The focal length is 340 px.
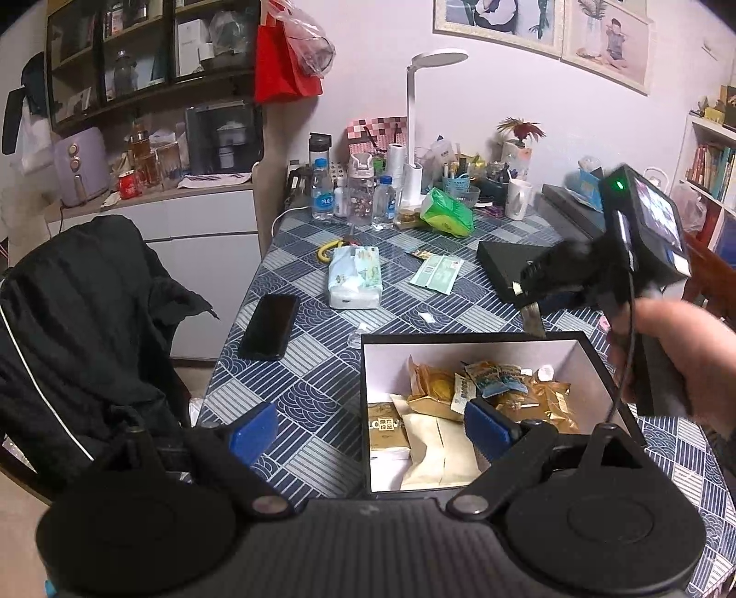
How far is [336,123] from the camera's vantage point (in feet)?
3.642

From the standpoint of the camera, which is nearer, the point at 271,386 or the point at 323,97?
the point at 271,386

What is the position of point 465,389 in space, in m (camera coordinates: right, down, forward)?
(0.112, 0.077, 0.384)

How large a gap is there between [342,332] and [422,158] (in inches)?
32.52

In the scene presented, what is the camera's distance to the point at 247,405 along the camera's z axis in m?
0.456

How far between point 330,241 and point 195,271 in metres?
0.559

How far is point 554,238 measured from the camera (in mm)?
935

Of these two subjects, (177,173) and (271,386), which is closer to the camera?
(271,386)

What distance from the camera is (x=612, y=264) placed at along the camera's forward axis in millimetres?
190

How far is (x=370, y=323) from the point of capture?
598 millimetres

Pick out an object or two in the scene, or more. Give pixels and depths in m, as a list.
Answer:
- box (598,364): 0.381 m

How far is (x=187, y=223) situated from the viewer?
0.941m

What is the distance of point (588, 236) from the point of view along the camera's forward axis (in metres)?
0.952

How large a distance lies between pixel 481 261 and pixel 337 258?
344 millimetres

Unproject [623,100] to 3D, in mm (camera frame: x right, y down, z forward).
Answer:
(1107, -965, 933)

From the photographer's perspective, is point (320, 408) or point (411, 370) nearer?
point (411, 370)

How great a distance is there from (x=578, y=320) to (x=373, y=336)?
0.488 metres

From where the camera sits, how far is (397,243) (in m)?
0.833
